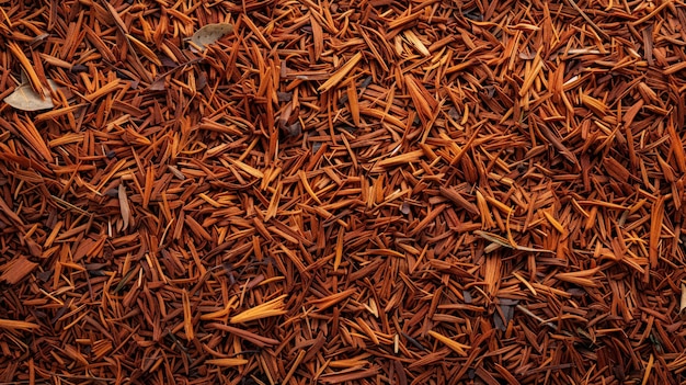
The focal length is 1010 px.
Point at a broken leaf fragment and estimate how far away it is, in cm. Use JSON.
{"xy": [210, 34], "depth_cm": 90.6}
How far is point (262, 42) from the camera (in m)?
0.91
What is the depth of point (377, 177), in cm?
88.9
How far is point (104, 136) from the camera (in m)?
0.89
